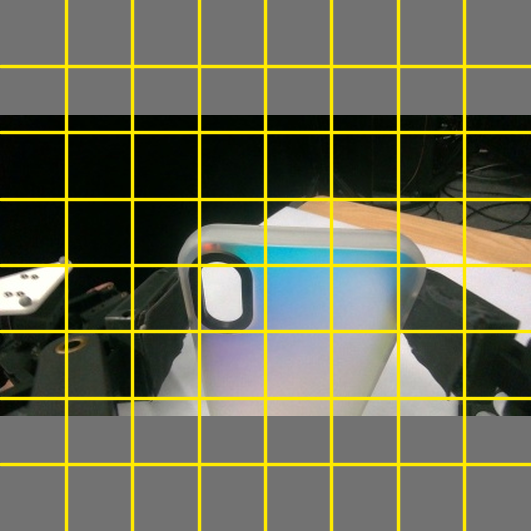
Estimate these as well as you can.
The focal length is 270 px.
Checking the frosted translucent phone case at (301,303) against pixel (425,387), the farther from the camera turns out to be pixel (425,387).
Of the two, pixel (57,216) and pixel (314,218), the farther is pixel (57,216).
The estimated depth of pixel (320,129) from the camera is 134 cm.
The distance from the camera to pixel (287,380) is 10 cm.
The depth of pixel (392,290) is 7 cm.
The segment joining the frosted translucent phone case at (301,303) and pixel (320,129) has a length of 146 cm.
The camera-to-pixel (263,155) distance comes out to 124 cm.
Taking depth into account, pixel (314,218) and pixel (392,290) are 47 cm apart.
